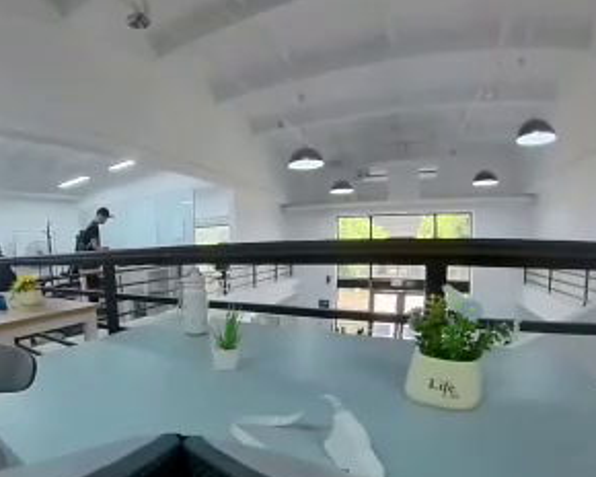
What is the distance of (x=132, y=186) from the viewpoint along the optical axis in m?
5.52

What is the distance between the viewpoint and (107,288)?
4.434 feet

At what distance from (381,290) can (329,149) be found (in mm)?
2928

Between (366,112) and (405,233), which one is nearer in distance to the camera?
(366,112)

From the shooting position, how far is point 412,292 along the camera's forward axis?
246.63 inches

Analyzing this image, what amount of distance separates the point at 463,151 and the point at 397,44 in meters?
2.76

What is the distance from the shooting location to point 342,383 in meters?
0.56

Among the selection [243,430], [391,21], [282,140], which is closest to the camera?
[243,430]

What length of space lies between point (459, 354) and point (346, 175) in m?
6.41

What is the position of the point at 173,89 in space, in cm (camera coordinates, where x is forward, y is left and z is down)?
(388.2, 154.7, -208.3)

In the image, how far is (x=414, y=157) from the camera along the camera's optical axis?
240.00 inches

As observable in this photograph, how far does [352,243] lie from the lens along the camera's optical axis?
1001mm

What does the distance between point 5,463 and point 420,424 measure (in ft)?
1.93

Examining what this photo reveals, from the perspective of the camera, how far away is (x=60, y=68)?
2385 millimetres

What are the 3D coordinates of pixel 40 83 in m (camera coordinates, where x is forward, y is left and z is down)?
(2.189, 2.280, -1.621)

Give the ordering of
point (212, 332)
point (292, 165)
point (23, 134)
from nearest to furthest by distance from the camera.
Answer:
point (212, 332) → point (23, 134) → point (292, 165)

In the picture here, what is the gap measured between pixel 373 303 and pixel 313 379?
6129 millimetres

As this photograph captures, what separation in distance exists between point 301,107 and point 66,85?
139.93 inches

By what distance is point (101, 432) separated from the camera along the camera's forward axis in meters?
0.31

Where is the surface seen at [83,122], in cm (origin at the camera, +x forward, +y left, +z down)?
(264.7, 209.0, -129.6)

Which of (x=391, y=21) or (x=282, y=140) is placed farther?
(x=282, y=140)

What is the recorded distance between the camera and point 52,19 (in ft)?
7.40

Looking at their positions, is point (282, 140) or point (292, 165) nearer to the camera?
point (292, 165)
